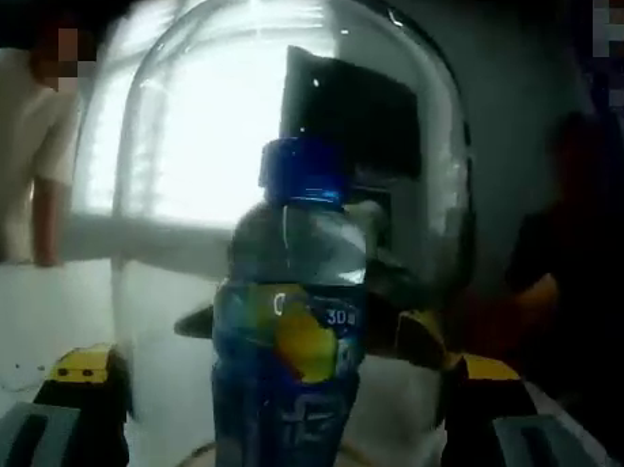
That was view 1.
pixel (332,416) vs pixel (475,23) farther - Pixel (475,23).
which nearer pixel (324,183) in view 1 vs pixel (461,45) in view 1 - Pixel (324,183) in view 1.
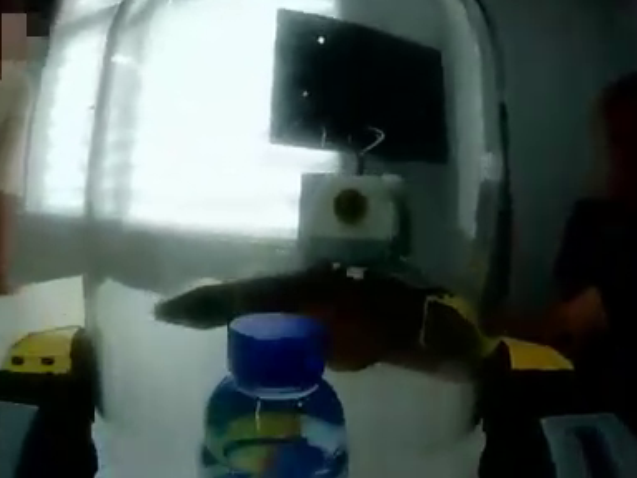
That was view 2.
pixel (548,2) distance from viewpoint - 103.3 centimetres.
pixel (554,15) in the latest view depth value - 103.2 centimetres.
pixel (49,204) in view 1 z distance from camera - 61.2 centimetres.
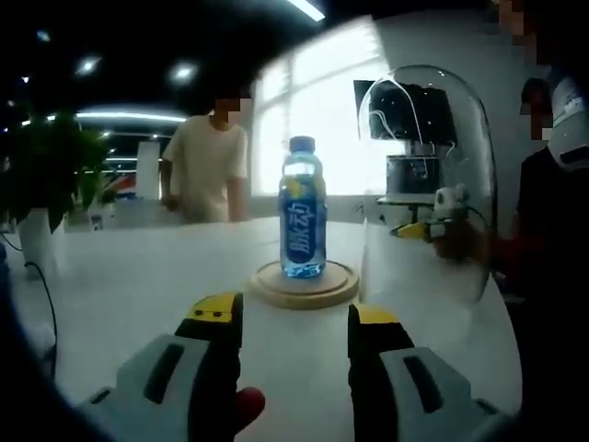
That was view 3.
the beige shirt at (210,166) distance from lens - 106.7 centimetres.
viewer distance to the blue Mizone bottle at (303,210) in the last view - 26.8 centimetres.
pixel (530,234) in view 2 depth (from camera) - 112.0 centimetres.
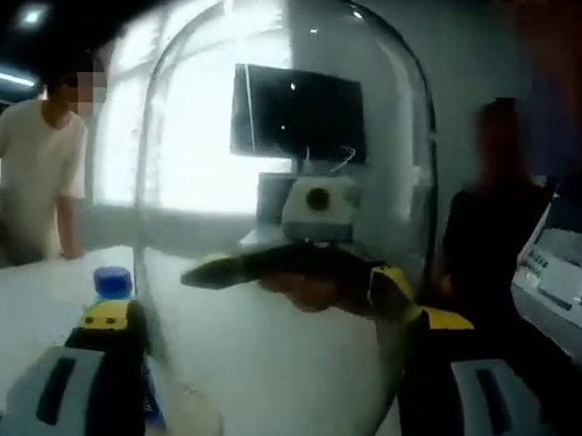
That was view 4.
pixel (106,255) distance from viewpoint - 92.1 centimetres.
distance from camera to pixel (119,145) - 162.1 centimetres.
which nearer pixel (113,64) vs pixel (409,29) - Pixel (409,29).
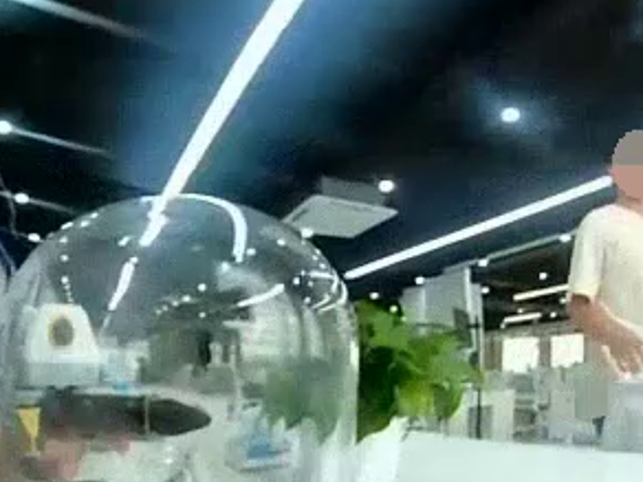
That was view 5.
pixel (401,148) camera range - 378.1 centimetres.
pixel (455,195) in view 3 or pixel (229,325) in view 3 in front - Pixel (229,325) in view 3.
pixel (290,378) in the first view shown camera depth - 9.3 centimetres.
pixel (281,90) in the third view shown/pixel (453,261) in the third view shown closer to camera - Pixel (453,261) in the third view shown.
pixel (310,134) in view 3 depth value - 181.2 centimetres.
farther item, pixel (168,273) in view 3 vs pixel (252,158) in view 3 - Pixel (252,158) in view 3.
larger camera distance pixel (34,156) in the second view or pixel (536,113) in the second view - Pixel (34,156) in the second view.
